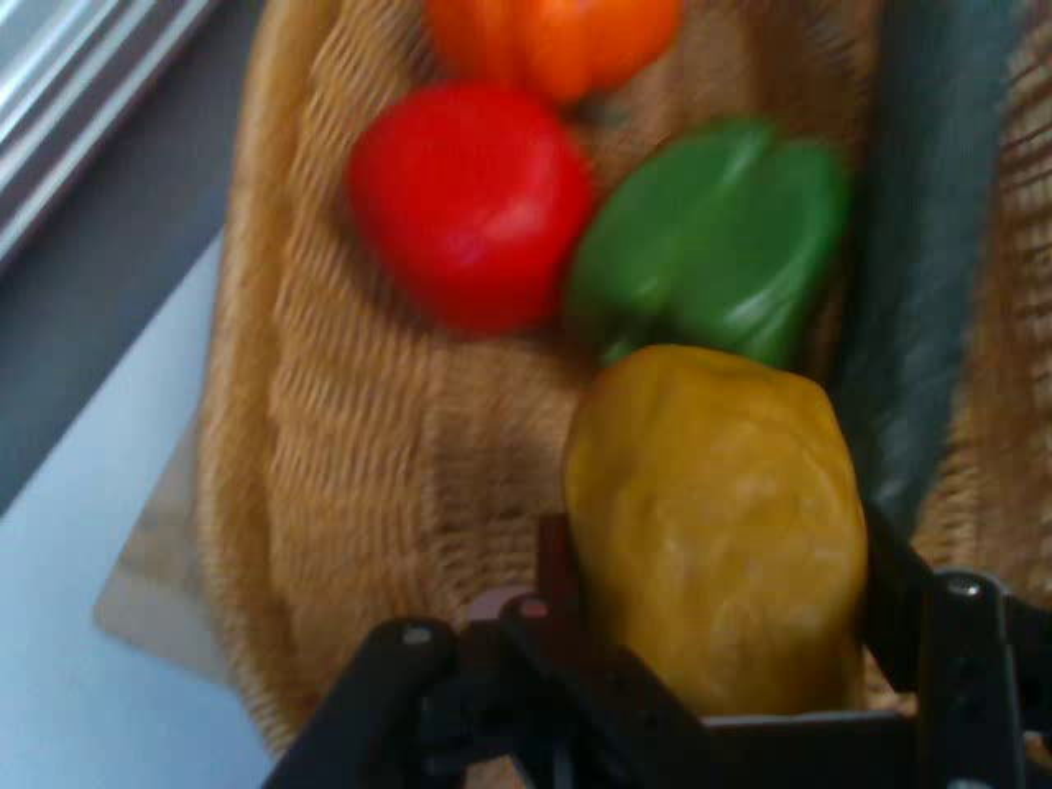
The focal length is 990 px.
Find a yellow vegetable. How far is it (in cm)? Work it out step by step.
Location: (719, 526)
Edges: (573, 533), (866, 527)
Span in the image = √((866 - 573)² + (533 - 527)²) = 293 px
Physical span ≈ 4.7 cm
Depth = focal length × physical span / span in the image = 990 × 4.7 / 293 = 15.9 cm
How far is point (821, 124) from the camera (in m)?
0.328
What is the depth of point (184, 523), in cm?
32.1
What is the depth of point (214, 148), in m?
0.367
